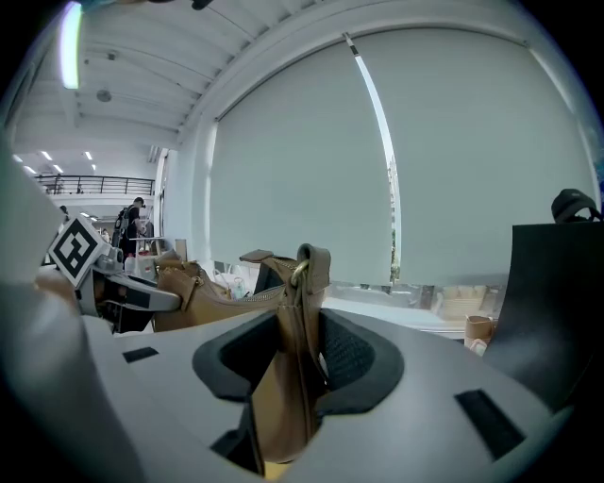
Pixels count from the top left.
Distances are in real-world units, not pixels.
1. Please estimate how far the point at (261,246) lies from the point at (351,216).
~66.0cm
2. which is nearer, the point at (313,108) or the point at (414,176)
the point at (414,176)
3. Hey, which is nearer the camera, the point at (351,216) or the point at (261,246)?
the point at (351,216)
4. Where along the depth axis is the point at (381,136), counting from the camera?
~57.0cm
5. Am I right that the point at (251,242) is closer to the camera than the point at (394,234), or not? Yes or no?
no
